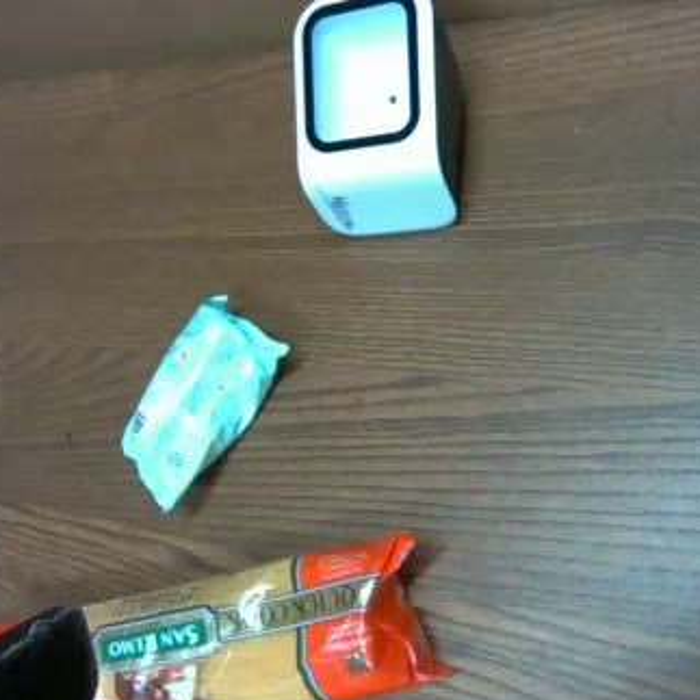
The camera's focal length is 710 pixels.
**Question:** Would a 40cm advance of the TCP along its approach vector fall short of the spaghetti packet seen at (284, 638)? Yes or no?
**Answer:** No.

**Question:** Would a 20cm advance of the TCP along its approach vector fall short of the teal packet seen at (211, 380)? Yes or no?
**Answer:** Yes.

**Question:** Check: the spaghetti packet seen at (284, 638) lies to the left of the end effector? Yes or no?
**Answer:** Yes.

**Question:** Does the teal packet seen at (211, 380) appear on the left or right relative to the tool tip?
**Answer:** Left.

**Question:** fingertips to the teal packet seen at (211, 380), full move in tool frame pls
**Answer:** Left 13.9cm, down 10.8cm and forward 33.1cm.

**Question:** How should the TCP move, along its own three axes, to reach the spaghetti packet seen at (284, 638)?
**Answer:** Left 7.5cm, down 19.2cm and forward 19.8cm.

